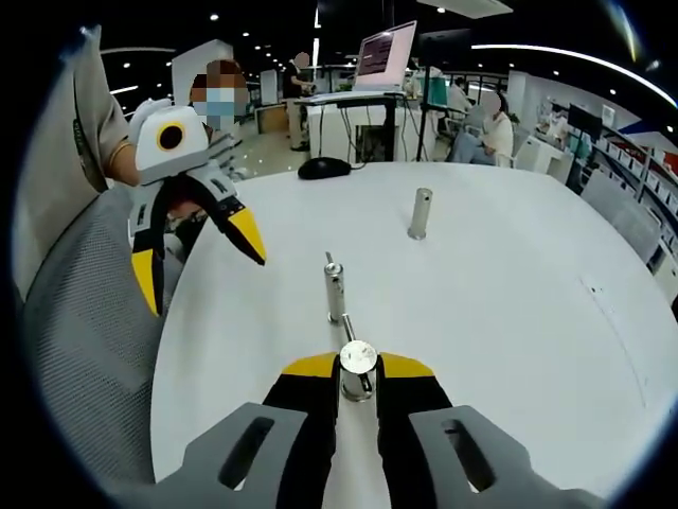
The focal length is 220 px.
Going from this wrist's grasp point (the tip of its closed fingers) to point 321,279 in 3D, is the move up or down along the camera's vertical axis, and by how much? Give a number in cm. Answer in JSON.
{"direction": "up", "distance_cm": 3.8}

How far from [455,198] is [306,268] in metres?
0.30

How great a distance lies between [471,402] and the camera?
0.429ft

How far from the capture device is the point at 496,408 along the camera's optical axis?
122 mm

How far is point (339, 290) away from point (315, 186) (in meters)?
0.30

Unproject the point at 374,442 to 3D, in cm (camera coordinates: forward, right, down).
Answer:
(11.6, 1.6, 12.9)

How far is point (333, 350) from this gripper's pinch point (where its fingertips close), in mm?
55

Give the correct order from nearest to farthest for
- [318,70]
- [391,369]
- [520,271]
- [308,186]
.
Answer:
[391,369], [520,271], [308,186], [318,70]

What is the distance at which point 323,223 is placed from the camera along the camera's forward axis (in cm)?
31.2

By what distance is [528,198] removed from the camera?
41.2cm

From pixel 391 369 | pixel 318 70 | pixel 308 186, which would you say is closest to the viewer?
pixel 391 369

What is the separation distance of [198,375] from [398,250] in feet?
0.84

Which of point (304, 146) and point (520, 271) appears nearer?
point (520, 271)

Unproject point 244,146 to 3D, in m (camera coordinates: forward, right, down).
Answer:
(3.935, -2.279, -2.329)

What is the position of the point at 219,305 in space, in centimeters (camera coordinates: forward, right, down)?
(20.3, -13.9, 5.1)

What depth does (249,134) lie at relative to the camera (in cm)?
462.2

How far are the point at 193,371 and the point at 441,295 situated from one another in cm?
25.3

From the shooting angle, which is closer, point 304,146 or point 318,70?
point 304,146

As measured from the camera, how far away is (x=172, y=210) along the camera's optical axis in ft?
0.59

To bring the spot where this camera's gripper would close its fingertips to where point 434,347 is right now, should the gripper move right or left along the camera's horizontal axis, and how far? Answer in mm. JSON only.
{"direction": "right", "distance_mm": 67}

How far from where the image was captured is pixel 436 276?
235 mm

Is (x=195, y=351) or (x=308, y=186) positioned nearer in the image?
(x=195, y=351)

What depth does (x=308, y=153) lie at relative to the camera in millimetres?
3206

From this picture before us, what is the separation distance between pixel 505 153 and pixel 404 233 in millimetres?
2048

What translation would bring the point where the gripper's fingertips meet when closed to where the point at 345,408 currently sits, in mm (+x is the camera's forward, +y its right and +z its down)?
(11, -9, 48)

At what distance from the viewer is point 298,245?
276 mm

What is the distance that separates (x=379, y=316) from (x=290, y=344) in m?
0.08
